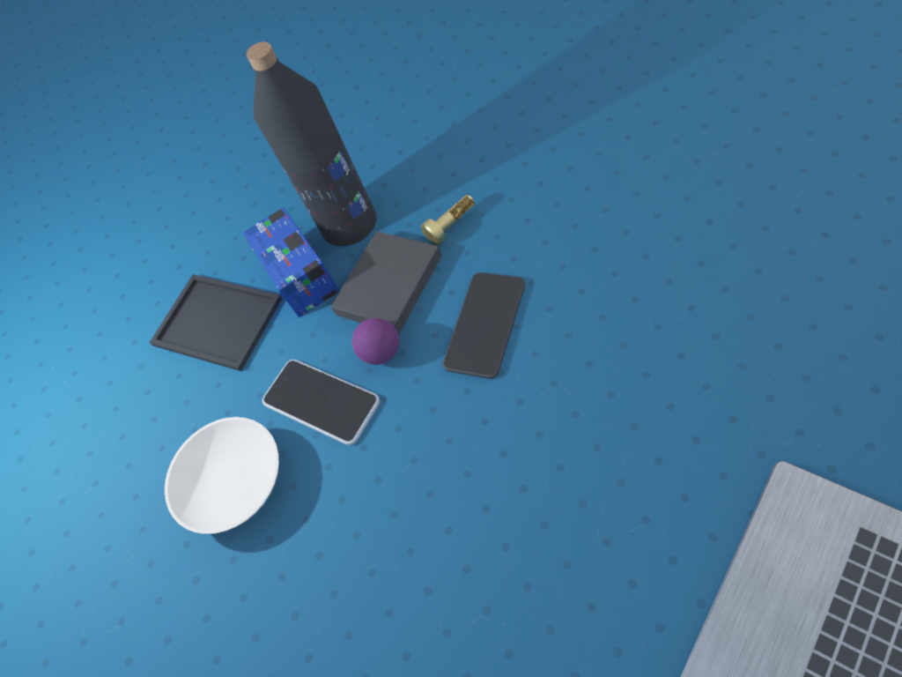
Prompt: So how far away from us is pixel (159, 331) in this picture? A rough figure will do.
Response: around 42 inches

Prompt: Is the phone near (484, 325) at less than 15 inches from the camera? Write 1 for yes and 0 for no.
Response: 0

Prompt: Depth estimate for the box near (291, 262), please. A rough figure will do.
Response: around 39 inches

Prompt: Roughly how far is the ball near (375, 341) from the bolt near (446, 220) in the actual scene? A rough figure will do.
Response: around 9 inches

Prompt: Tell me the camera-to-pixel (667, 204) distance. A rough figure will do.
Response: around 39 inches

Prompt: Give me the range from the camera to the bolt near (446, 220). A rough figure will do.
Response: around 40 inches

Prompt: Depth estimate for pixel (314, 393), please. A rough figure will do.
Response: around 37 inches

